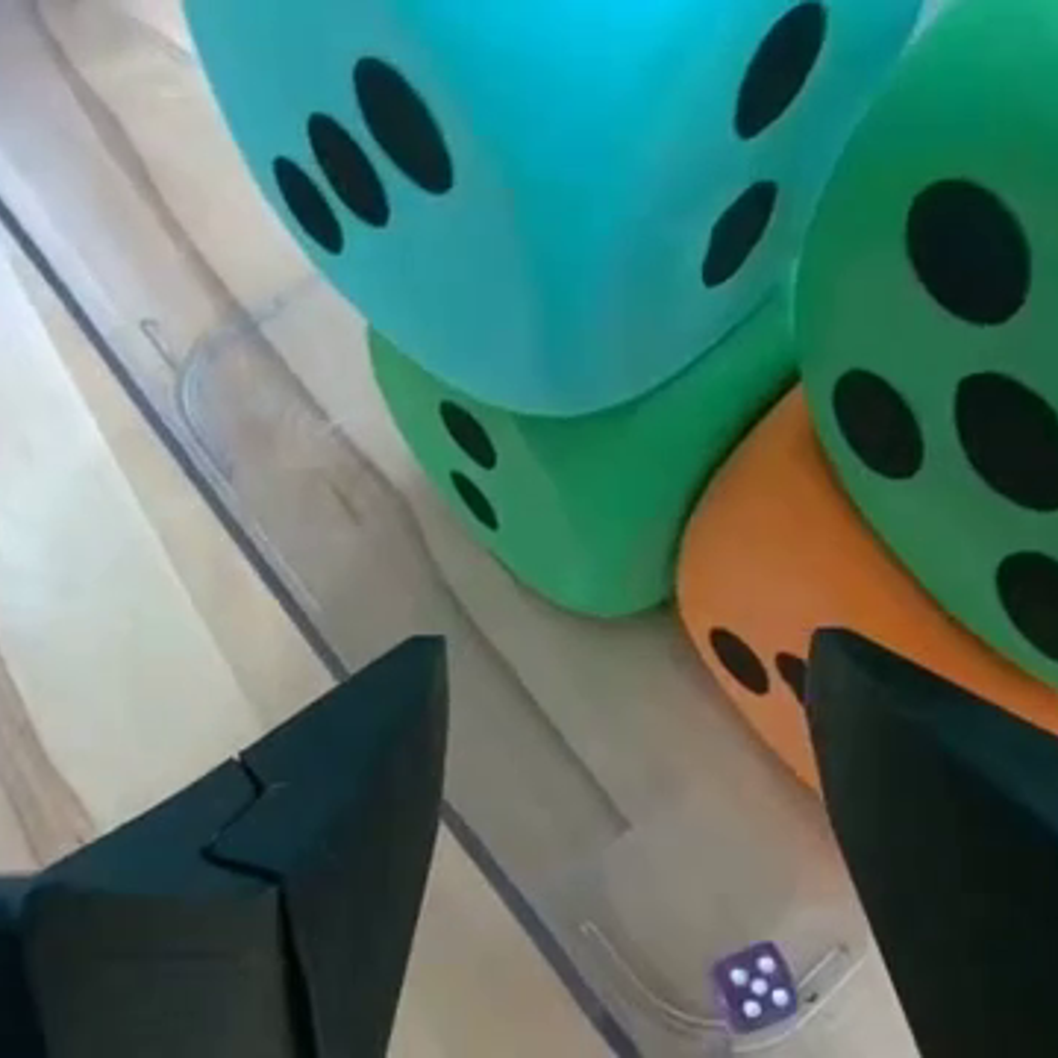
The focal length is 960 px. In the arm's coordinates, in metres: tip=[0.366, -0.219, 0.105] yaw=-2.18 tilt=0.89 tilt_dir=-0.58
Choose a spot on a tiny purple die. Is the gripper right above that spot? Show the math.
Tiny purple die: pixel (753, 983)
Spot straight below the gripper: (617, 881)
Gap right in the image ~ 0.027 m
Gap up in the image ~ -0.020 m
Image right, in the arm's axes = (cos(yaw), sin(yaw)) = (cos(-2.18), sin(-2.18)) = (-0.572, -0.820)
Image up, in the arm's axes = (-sin(yaw), cos(yaw)) = (0.820, -0.572)
Move = gap right * image right + gap up * image up = 0.027 * (-0.572, -0.820) + (-0.020) * (0.820, -0.572) = (-0.032, -0.011) m
New position = tip + move = (0.366, -0.219) + (-0.032, -0.011) = (0.334, -0.230) m
Distance to move = sqrt((-0.032)**2 + (-0.011)**2) = 0.034 m
Lined up (within 0.02 m)? 0.034 >= 0.02, so no
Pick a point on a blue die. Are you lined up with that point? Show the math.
Blue die: pixel (545, 163)
Spot straight below the gripper: (617, 881)
Gap right in the image ~ -0.010 m
Gap up in the image ~ 0.048 m
Image right, in the arm's axes = (cos(yaw), sin(yaw)) = (cos(-2.18), sin(-2.18)) = (-0.572, -0.820)
Image up, in the arm's axes = (-sin(yaw), cos(yaw)) = (0.820, -0.572)
Move = gap right * image right + gap up * image up = -0.010 * (-0.572, -0.820) + 0.048 * (0.820, -0.572) = (0.045, -0.019) m
New position = tip + move = (0.366, -0.219) + (0.045, -0.019) = (0.411, -0.238) m
Distance to move = sqrt(0.045**2 + (-0.019)**2) = 0.049 m
Lined up (within 0.02 m)? 0.049 >= 0.02, so no
